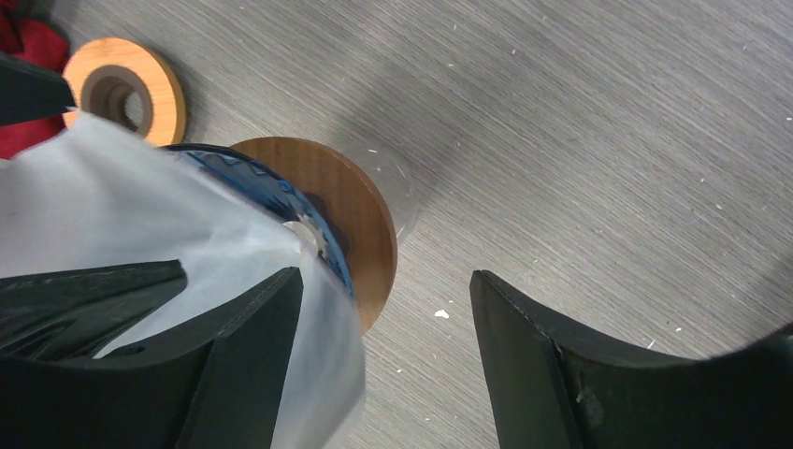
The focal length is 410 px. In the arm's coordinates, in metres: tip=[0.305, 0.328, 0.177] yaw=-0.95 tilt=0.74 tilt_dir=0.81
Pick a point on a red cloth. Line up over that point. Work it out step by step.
Red cloth: at (31, 42)
Spot straight below the gripper: (391, 267)
Error right in the picture: about -0.299 m
Error up in the picture: about 0.136 m
Picture right, in the arm's axes = (cos(yaw), sin(yaw)) = (cos(-0.95), sin(-0.95)) = (0.582, -0.813)
Picture up, in the arm's axes = (-sin(yaw), cos(yaw)) = (0.813, 0.582)
Move = error right * picture right + error up * picture up = -0.299 * (0.582, -0.813) + 0.136 * (0.813, 0.582) = (-0.063, 0.322) m
Target = tip + move = (0.305, 0.328) + (-0.063, 0.322) = (0.242, 0.650) m
Distance to move = sqrt((-0.063)^2 + 0.322^2) = 0.328 m
Already lined up (within 0.02 m)? 0.328 >= 0.02, so no
